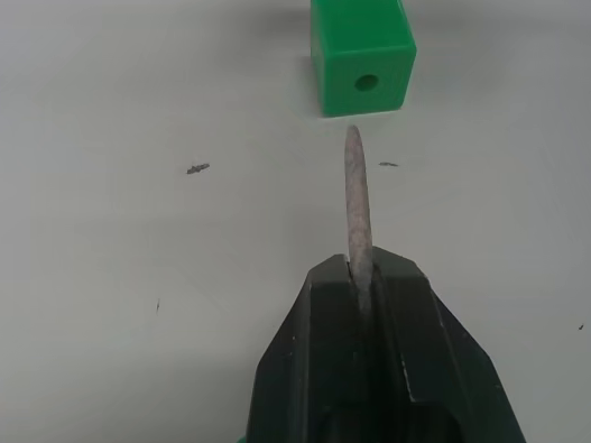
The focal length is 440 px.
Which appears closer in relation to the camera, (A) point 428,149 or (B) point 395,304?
(B) point 395,304

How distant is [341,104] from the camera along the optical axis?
148mm

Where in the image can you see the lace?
[356,197]

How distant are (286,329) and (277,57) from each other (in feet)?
0.41

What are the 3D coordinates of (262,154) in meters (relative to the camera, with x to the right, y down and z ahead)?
(-0.011, -0.022, 0.149)

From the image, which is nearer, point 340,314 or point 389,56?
point 340,314

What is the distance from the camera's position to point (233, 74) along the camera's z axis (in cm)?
16.6

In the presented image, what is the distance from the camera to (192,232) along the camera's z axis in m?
0.14

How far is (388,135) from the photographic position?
0.499 feet

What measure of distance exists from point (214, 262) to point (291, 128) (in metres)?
0.06

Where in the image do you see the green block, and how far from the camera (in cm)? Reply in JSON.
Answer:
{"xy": [362, 49], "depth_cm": 13.1}

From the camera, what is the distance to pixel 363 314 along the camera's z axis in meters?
0.07

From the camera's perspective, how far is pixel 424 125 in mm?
154

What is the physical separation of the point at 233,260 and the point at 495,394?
8.5 centimetres

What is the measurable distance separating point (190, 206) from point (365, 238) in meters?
0.07

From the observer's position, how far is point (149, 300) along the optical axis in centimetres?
12.7

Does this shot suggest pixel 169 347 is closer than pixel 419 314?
No

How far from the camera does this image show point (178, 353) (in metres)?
0.12

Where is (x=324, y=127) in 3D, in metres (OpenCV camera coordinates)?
(0.010, -0.033, 0.154)
